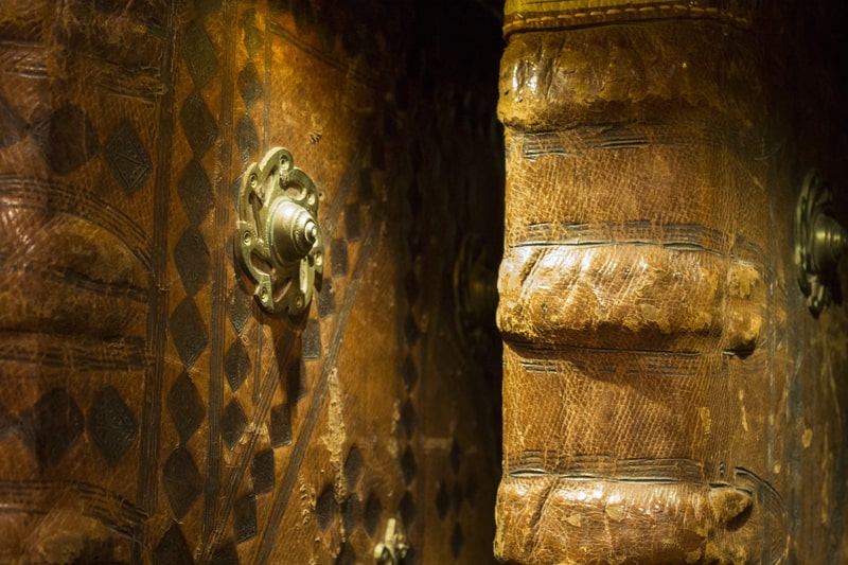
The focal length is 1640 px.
[request] What distance is the decorative brass fitting near (x=279, y=232) from the camera at? Round it.
[reply] 54 cm
[request] Could you estimate how far the point at (x=213, y=155) is from the camera? Round it.
[reply] 52 cm
[request] What distance separates the decorative brass fitting near (x=279, y=232) from the point at (x=83, y=362)? Round it.
[reply] 9 cm
[request] Please give distance of the point at (x=197, y=200) from the point at (x=157, y=99). Round it.
[reply] 4 cm
